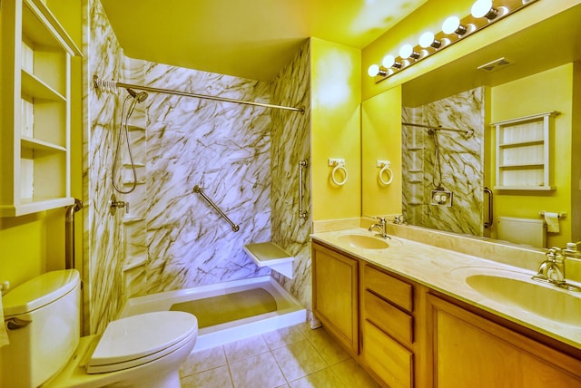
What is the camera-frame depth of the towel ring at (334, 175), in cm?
211.1
